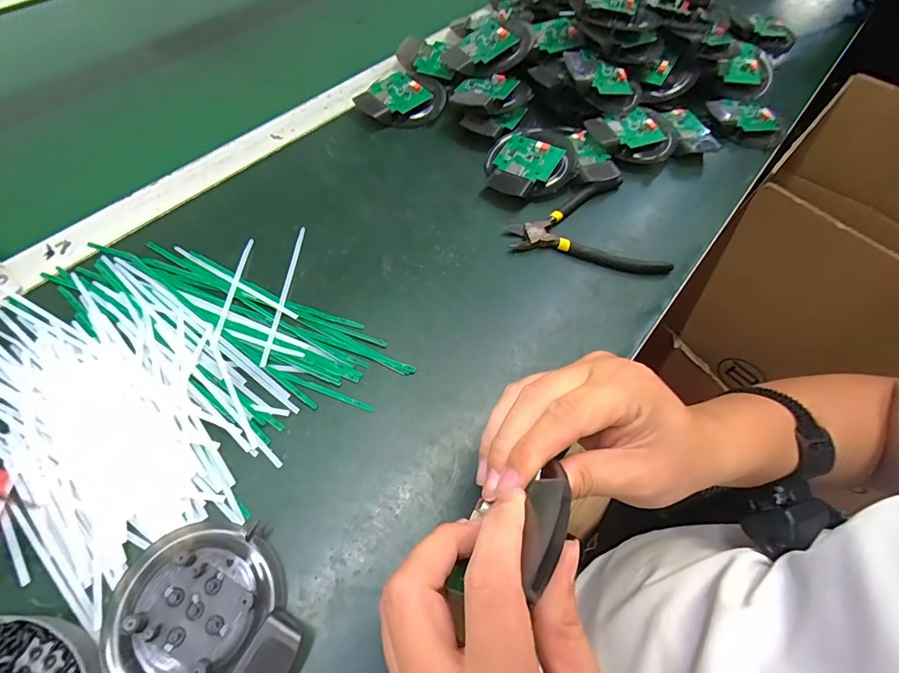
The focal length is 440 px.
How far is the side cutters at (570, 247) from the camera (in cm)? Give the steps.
Endpoints: (505, 229), (673, 266)
True span: about 16.7 cm
Span in the image = sqrt((673 - 505)^2 + (266 - 229)^2) = 172 px
Depth = focal length * true span / span in the image = 440 * 16.7 / 172 = 42.7 cm
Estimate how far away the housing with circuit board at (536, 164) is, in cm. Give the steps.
Endpoints: (485, 163), (577, 163)
True span: about 9.5 cm
Span in the image = 577 - 485 = 92 px
Depth = focal length * true span / span in the image = 440 * 9.5 / 92 = 45.4 cm
